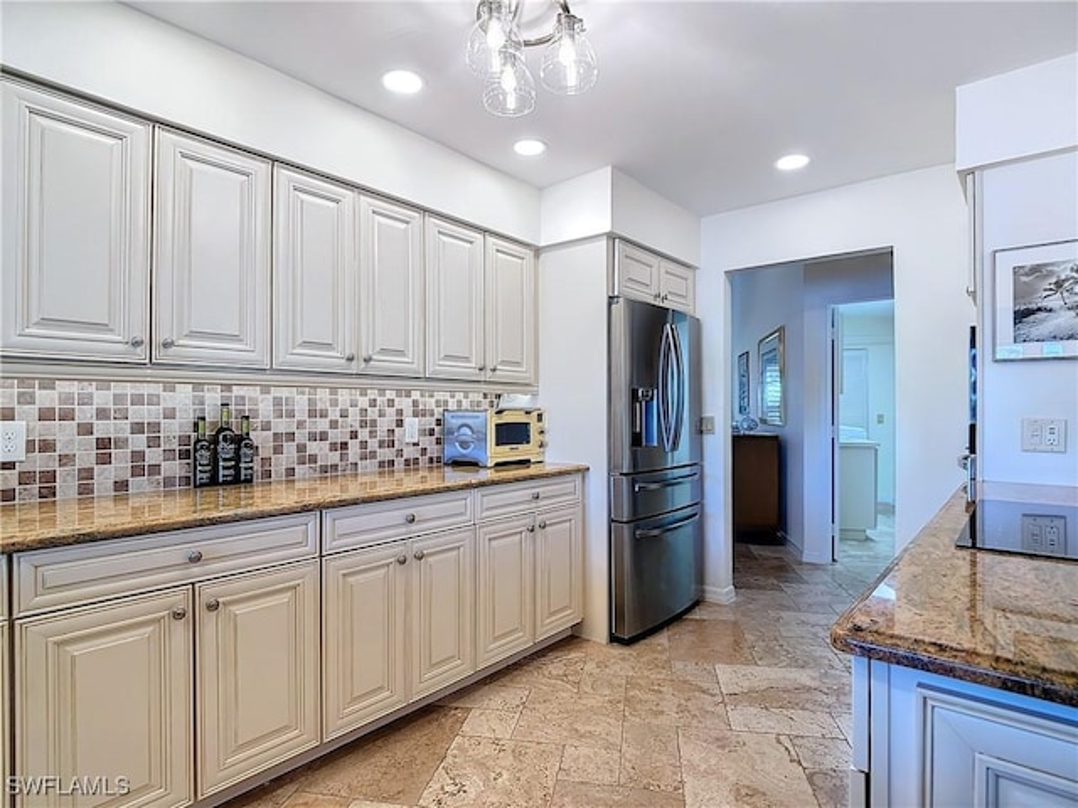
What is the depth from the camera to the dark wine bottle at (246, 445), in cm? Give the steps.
Edge pixels: (247, 414), (246, 483)
Actual span parallel to the image plane ≈ 26.2 cm
Apparent span = √((247 - 246)² + (483 - 414)²) = 69 px
Focal length ≈ 580 px
Depth = focal length × actual span / apparent span = 580 × 26.2 / 69 = 220.2 cm
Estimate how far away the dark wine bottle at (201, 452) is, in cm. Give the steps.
Edge pixels: (202, 416), (202, 487)
Actual span parallel to the image plane ≈ 25.6 cm
Apparent span = 487 - 416 = 71 px
Depth = focal length × actual span / apparent span = 580 × 25.6 / 71 = 209.1 cm
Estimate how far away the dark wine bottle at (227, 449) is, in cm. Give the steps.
Edge pixels: (226, 403), (226, 484)
Actual span parallel to the image plane ≈ 30.0 cm
Apparent span = 484 - 403 = 81 px
Depth = focal length × actual span / apparent span = 580 × 30.0 / 81 = 214.8 cm
